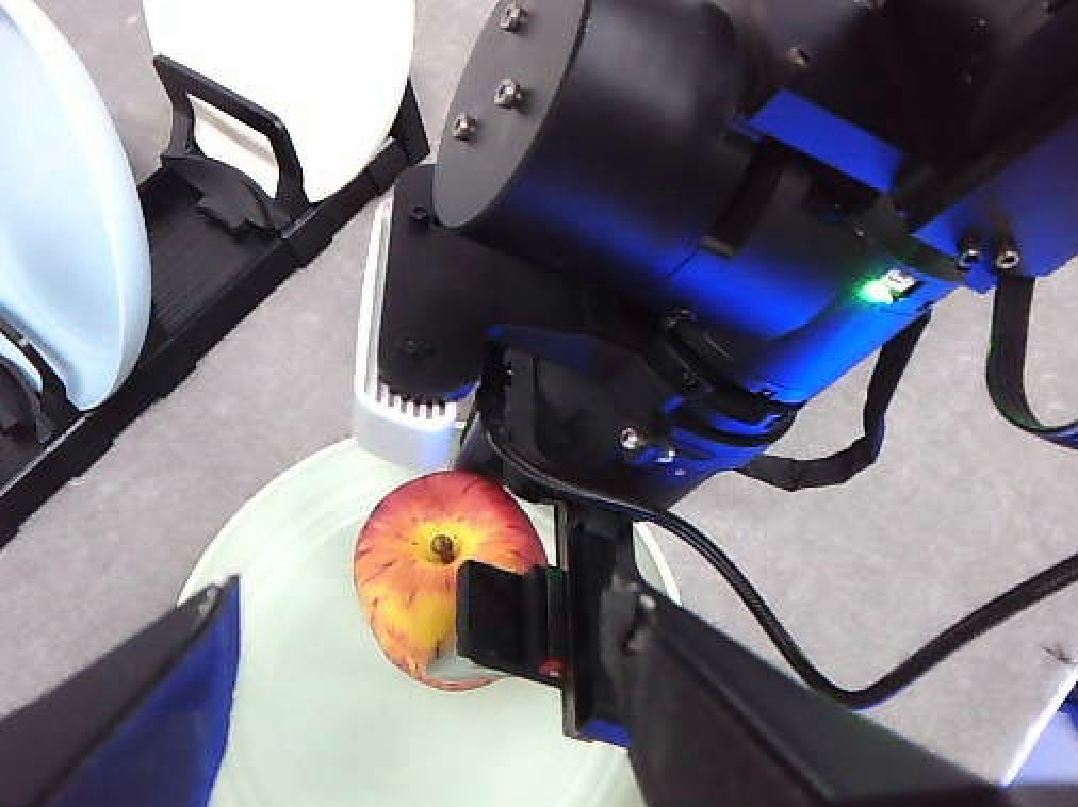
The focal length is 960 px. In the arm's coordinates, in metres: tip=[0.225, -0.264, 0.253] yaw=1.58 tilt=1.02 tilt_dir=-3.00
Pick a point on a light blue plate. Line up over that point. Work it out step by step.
Light blue plate: at (28, 177)
Where the gripper would land: below the picture
Offset right in the picture ≈ -0.218 m
Offset up in the picture ≈ 0.304 m
Picture right, in the arm's axes = (cos(yaw), sin(yaw)) = (cos(1.58), sin(1.58)) = (-0.009, 1.000)
Picture up, in the arm's axes = (-sin(yaw), cos(yaw)) = (-1.000, -0.009)
Move = offset right × picture right + offset up × picture up = -0.218 × (-0.009, 1.000) + 0.304 × (-1.000, -0.009) = (-0.302, -0.221) m
Goal = tip + move = (0.225, -0.264) + (-0.302, -0.221) = (-0.077, -0.485) m
Distance to move = √((-0.302)² + (-0.221)²) = 0.374 m
Lined up before moving (within 0.02 m)? 0.374 ≥ 0.02, so no
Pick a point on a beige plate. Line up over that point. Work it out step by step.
Beige plate: at (271, 7)
Where the gripper would land: below the picture
Offset right in the picture ≈ -0.108 m
Offset up in the picture ≈ 0.410 m
Picture right, in the arm's axes = (cos(yaw), sin(yaw)) = (cos(1.58), sin(1.58)) = (-0.009, 1.000)
Picture up, in the arm's axes = (-sin(yaw), cos(yaw)) = (-1.000, -0.009)
Move = offset right × picture right + offset up × picture up = -0.108 × (-0.009, 1.000) + 0.410 × (-1.000, -0.009) = (-0.409, -0.112) m
Goal = tip + move = (0.225, -0.264) + (-0.409, -0.112) = (-0.184, -0.376) m
Distance to move = √((-0.409)² + (-0.112)²) = 0.424 m
Lined up before moving (within 0.02 m)? 0.424 ≥ 0.02, so no
